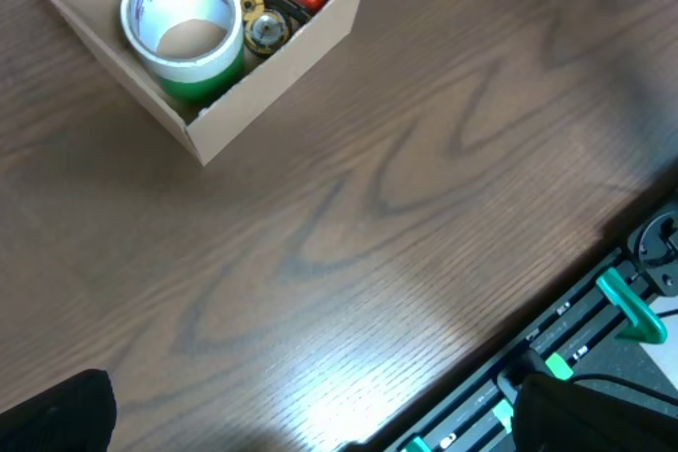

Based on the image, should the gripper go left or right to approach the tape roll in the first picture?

left

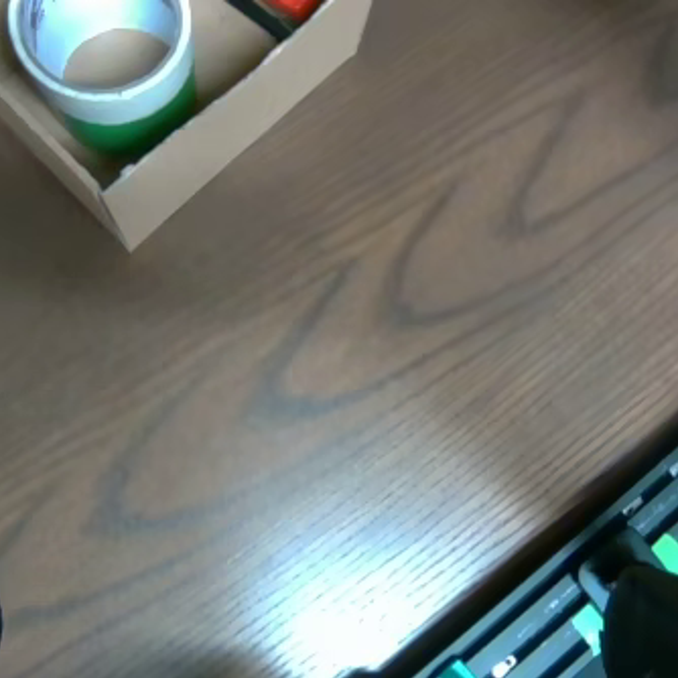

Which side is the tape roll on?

left

